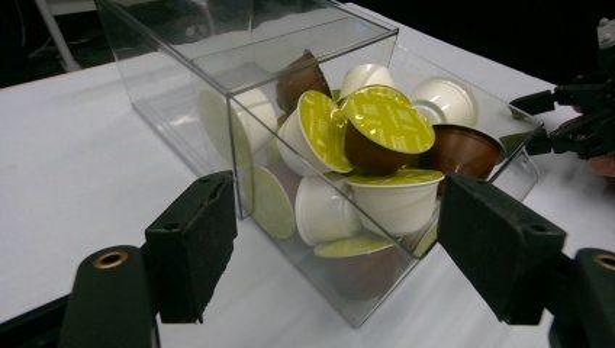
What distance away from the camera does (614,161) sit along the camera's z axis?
30.2cm

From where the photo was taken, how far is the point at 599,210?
31.8 cm

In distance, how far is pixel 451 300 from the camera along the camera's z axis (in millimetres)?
250

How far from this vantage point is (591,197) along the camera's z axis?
1.081 feet

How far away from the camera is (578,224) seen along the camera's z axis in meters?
0.302

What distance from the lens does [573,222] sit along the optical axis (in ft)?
0.991
